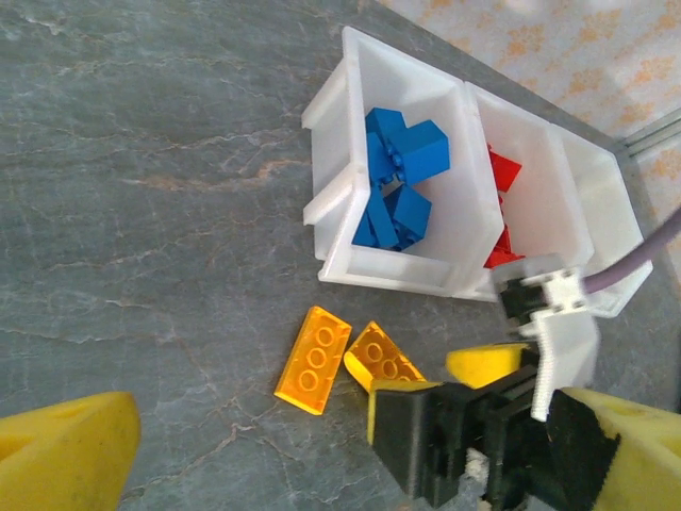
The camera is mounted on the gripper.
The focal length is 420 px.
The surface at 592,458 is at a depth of 78 mm.
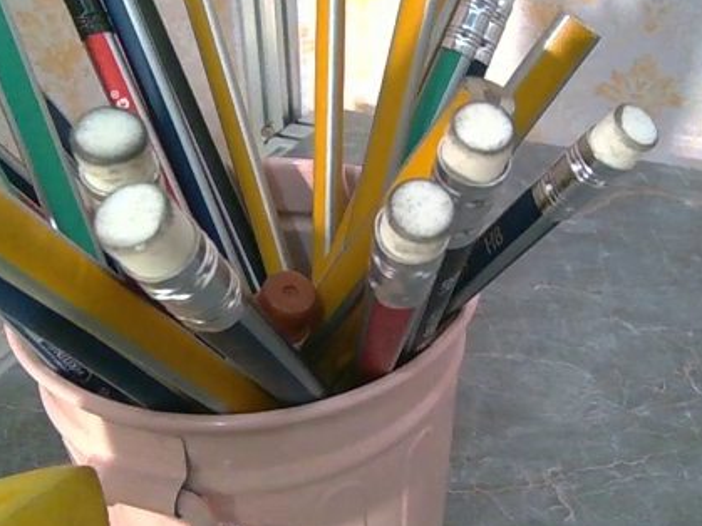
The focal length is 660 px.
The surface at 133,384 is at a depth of 100 mm.
